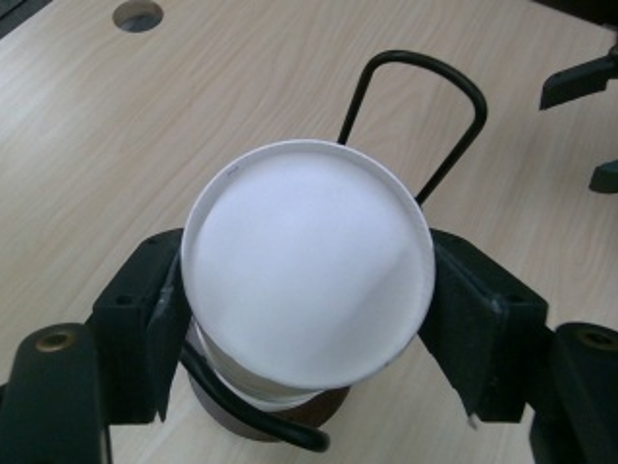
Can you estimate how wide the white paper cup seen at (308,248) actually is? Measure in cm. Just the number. 5.1
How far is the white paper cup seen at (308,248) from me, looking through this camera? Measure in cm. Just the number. 8.6
